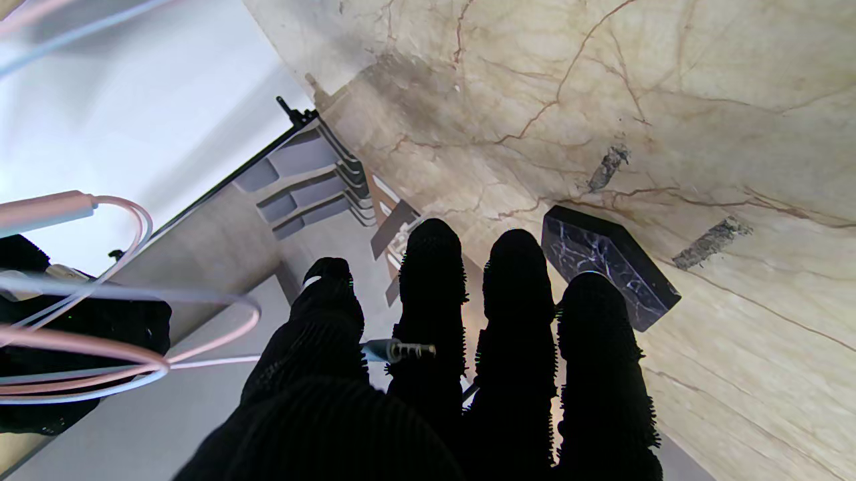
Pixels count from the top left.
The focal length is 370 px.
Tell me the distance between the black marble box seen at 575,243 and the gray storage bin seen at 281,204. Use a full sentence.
The Euclidean distance from the black marble box seen at 575,243 to the gray storage bin seen at 281,204 measures 0.831 metres.
